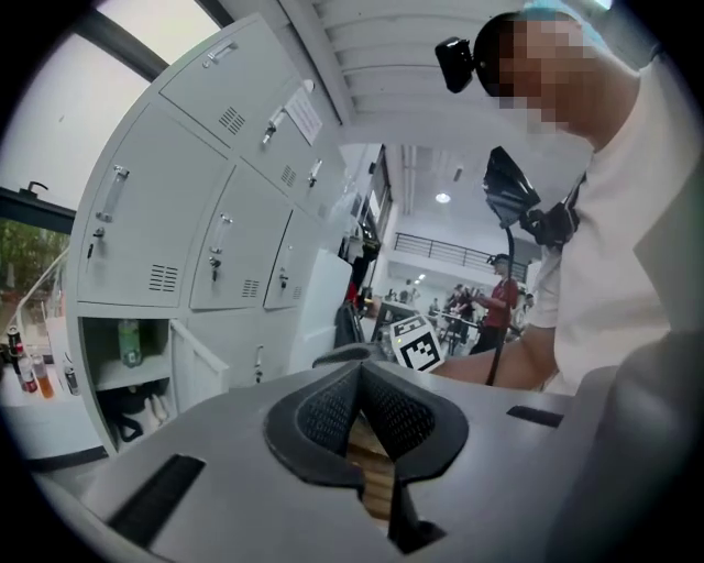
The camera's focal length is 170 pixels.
1. distance from the spot at pixel (454, 156) to the spot at pixel (408, 173)? Report lengths in meters.
1.43
2. distance from the spot at pixel (462, 247) to the spot at pixel (425, 265)? Report lengths in meters.
1.60
3. distance from the spot at pixel (217, 271) to the spot at pixel (277, 192)? Report lengths in meters.
0.34
